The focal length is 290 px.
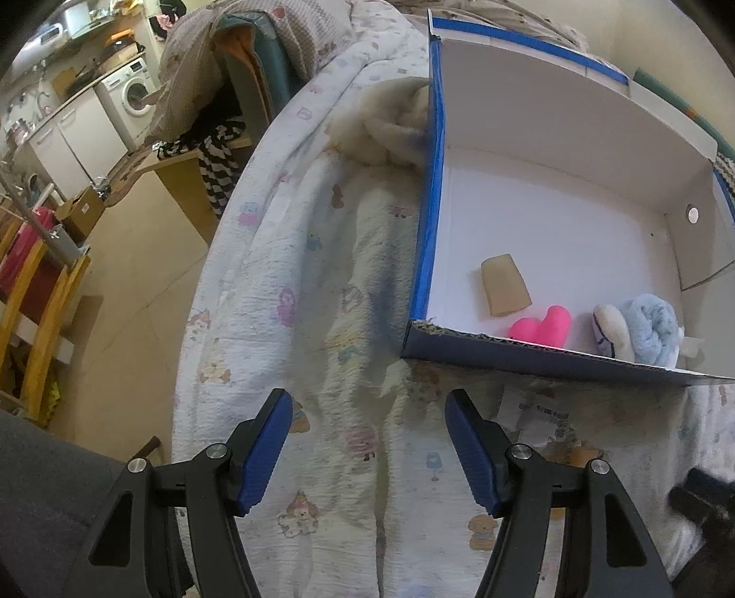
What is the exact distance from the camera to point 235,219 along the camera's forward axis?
0.244m

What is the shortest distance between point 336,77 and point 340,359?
0.431 meters

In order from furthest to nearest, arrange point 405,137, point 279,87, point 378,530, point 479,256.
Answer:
point 279,87 → point 405,137 → point 479,256 → point 378,530

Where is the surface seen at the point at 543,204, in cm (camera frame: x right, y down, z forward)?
(16.7, -9.3, 23.2)

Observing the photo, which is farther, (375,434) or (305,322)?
(305,322)

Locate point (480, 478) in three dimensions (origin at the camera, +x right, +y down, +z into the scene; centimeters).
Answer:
(3.3, 5.2, 7.0)

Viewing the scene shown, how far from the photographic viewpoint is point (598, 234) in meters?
0.217

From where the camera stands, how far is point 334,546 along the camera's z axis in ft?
0.414

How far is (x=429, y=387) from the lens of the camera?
182mm

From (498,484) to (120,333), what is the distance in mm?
1213

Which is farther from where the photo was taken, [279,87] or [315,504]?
[279,87]

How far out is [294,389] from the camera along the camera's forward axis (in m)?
0.180

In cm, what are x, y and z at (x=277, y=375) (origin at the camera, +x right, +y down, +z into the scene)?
(-5.7, 4.8, 17.5)

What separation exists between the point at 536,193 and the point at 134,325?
3.856 feet

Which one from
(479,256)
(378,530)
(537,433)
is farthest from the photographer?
(479,256)

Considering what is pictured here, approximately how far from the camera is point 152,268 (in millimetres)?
923

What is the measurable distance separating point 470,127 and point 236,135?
479 millimetres

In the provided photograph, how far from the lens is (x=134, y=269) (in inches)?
36.93

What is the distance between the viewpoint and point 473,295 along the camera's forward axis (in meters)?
0.211

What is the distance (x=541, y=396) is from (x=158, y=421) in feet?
3.083

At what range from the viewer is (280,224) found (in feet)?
0.757

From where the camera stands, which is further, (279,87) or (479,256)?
(279,87)

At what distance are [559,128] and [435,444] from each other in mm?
289
